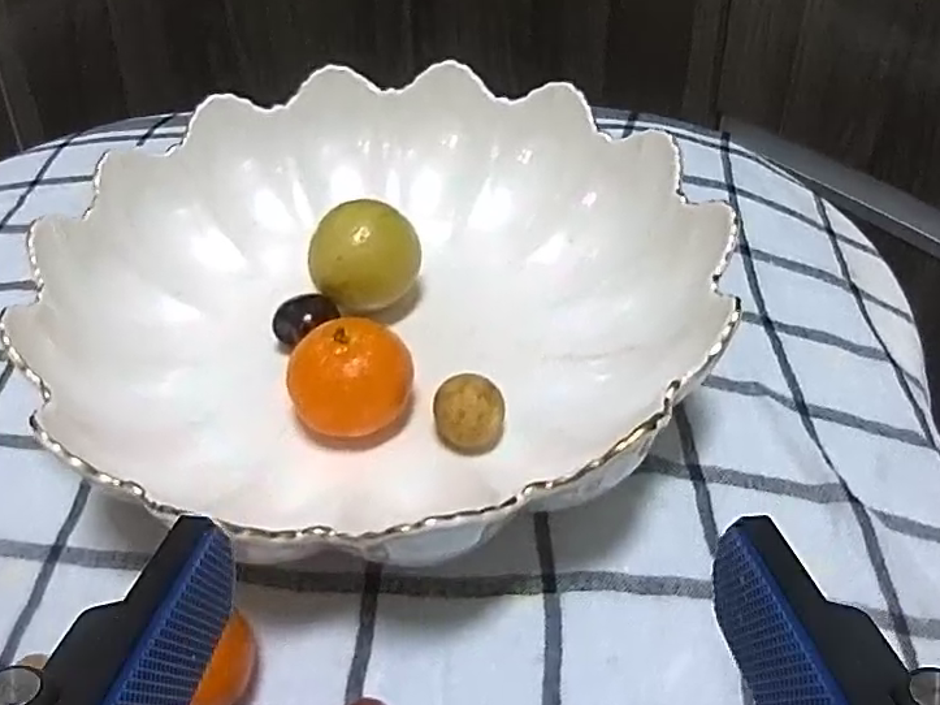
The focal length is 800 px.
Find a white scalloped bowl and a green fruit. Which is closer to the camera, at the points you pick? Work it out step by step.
White scalloped bowl: at (574, 269), depth: about 36.0 cm
Green fruit: at (364, 246), depth: about 32.2 cm
Depths: 32.2 < 36.0
Answer: green fruit
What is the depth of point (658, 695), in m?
0.22
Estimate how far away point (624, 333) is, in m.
0.32
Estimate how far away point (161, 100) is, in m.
0.68
